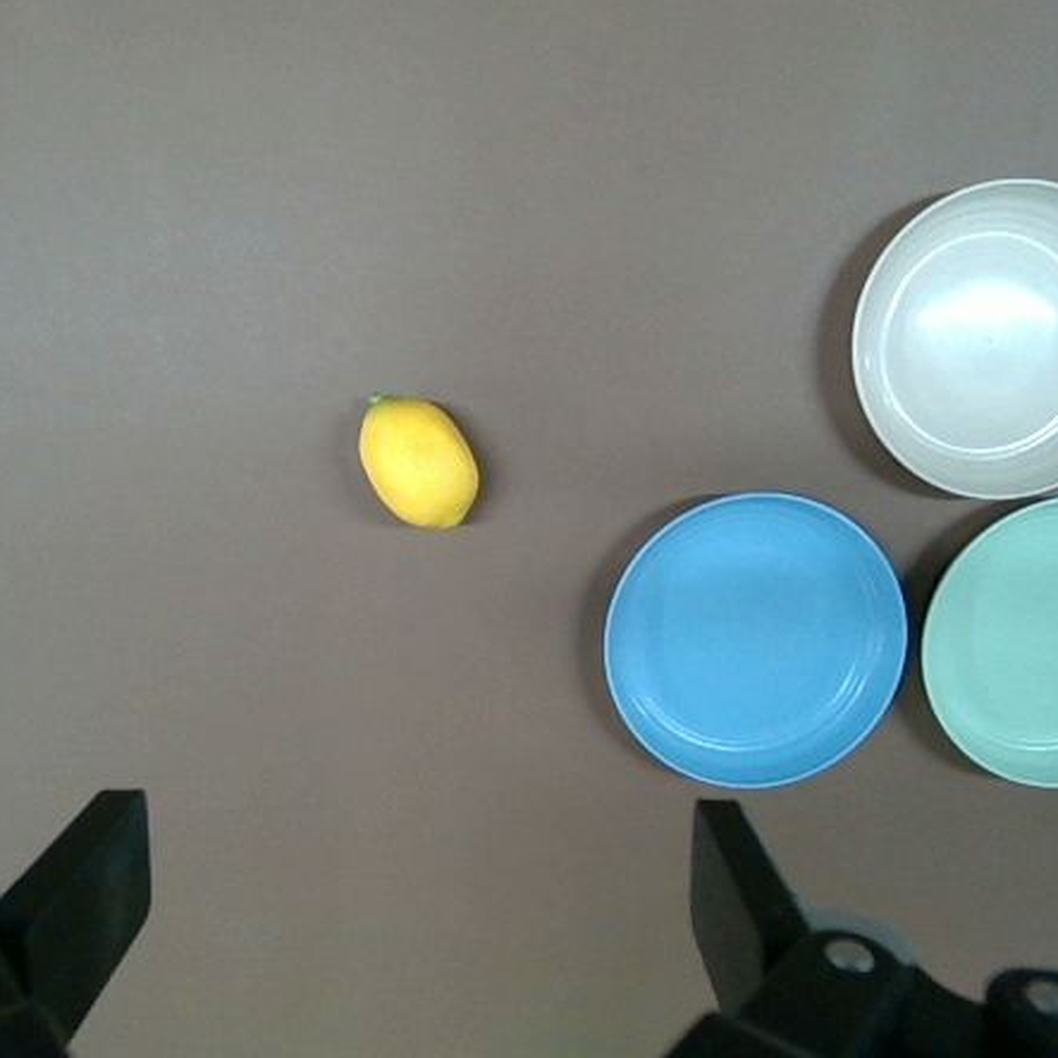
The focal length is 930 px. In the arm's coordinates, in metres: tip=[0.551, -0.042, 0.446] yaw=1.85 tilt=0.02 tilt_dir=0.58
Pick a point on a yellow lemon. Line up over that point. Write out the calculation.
Yellow lemon: at (419, 462)
Going straight down, the gripper lands at: (462, 519)
Error right in the image ≈ -0.023 m
Error up in the image ≈ 0.042 m
Image right, in the arm's axes = (cos(yaw), sin(yaw)) = (cos(1.85), sin(1.85)) = (-0.276, 0.961)
Image up, in the arm's axes = (-sin(yaw), cos(yaw)) = (-0.961, -0.276)
Move = error right · image right + error up · image up = -0.023 · (-0.276, 0.961) + 0.042 · (-0.961, -0.276) = (-0.034, -0.034) m
Goal = tip + move = (0.551, -0.042) + (-0.034, -0.034) = (0.517, -0.076) m
Length of the move = √((-0.034)² + (-0.034)²) = 0.048 m
Lined up already (within 0.02 m)? 0.048 ≥ 0.02, so no
